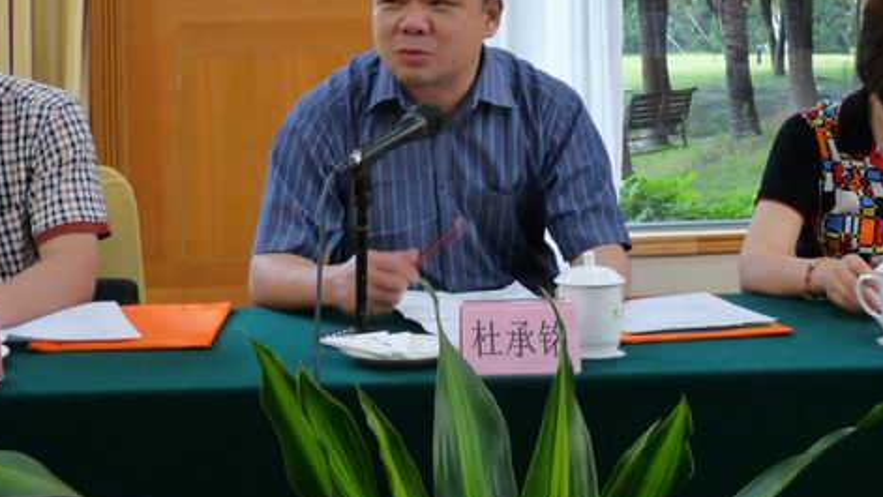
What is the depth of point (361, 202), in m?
2.420
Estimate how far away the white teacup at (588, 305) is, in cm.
228.5
